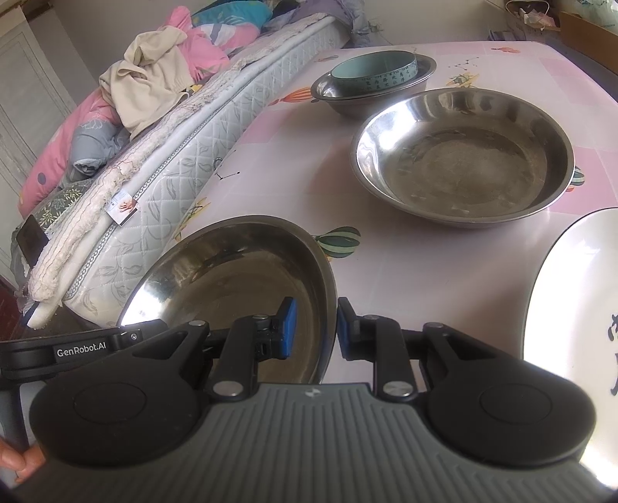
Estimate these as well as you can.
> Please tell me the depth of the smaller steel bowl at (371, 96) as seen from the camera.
about 0.282 meters
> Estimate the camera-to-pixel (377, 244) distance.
about 0.213 meters
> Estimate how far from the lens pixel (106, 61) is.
about 2.245 meters
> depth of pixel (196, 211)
about 0.335 meters
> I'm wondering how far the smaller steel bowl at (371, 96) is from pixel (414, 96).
about 0.046 meters
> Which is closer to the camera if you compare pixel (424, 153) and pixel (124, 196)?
pixel (424, 153)
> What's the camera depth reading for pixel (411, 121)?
about 0.268 meters
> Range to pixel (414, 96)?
about 0.263 meters
